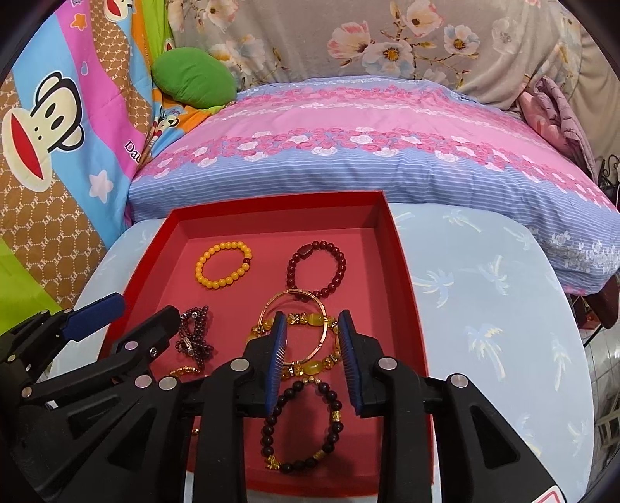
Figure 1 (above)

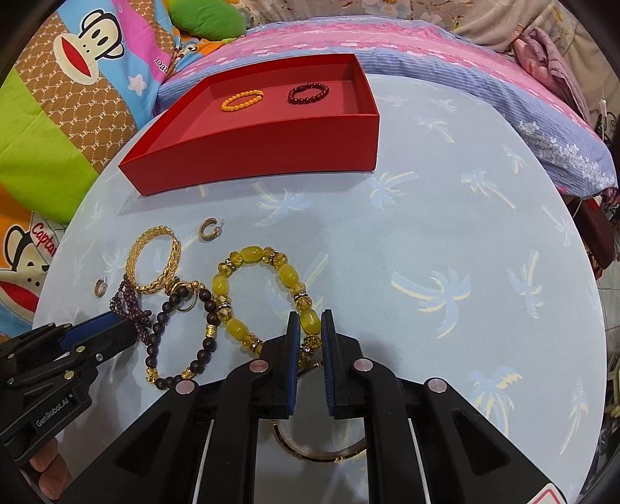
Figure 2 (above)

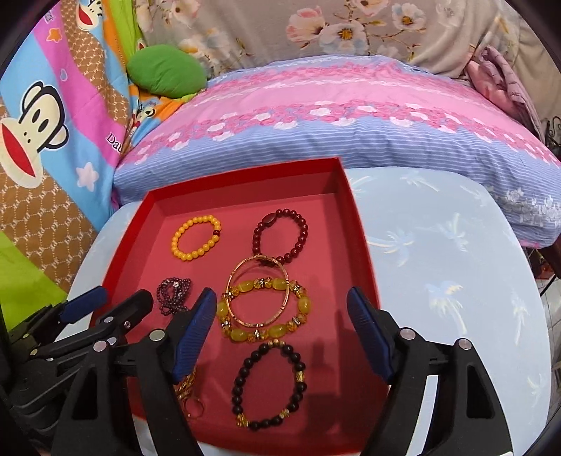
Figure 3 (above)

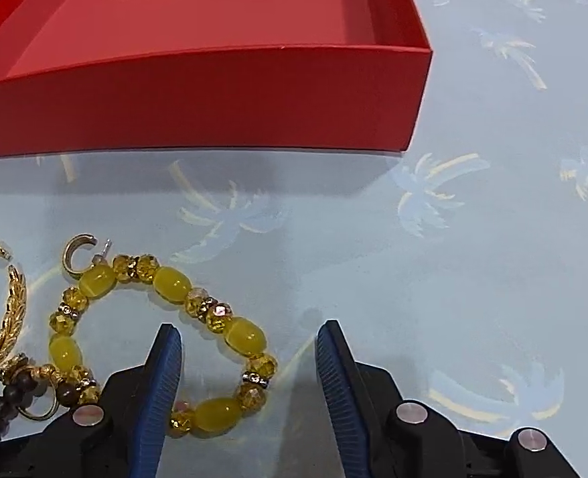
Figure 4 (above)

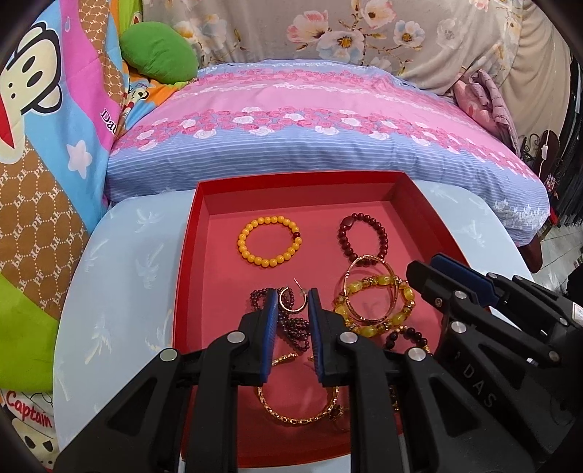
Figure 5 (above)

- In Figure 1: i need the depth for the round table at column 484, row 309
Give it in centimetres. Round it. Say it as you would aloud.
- seventeen centimetres
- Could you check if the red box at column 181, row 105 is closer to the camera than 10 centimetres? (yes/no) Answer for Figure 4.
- no
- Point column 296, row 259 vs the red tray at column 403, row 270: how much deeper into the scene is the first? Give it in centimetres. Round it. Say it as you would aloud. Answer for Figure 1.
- seven centimetres
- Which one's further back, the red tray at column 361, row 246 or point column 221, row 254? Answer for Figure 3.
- point column 221, row 254
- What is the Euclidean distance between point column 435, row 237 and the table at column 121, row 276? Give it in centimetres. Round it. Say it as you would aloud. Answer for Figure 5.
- thirty-four centimetres
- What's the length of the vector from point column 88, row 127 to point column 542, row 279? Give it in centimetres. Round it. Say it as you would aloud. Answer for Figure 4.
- nineteen centimetres
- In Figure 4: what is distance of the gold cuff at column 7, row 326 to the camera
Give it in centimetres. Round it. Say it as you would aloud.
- thirteen centimetres
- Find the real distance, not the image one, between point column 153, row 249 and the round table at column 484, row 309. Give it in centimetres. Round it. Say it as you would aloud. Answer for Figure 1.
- thirty-three centimetres
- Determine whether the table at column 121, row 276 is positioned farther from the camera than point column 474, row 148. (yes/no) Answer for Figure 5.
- no
